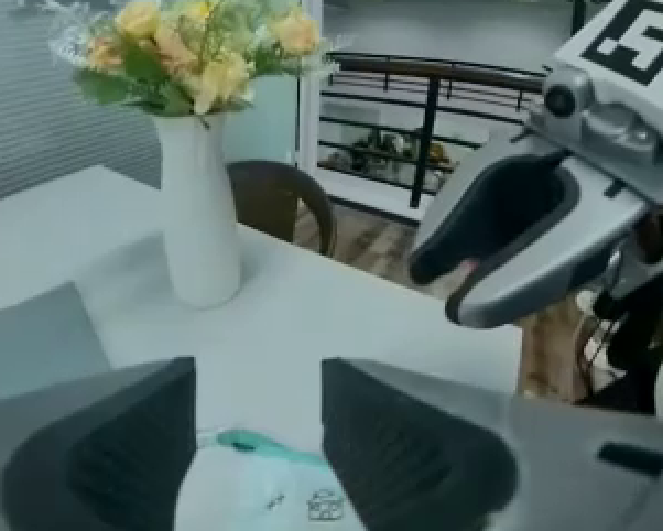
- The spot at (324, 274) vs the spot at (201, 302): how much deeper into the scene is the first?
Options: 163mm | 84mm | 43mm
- 84mm
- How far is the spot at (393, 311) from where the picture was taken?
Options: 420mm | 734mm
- 420mm
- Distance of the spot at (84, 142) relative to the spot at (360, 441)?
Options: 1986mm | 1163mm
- 1163mm
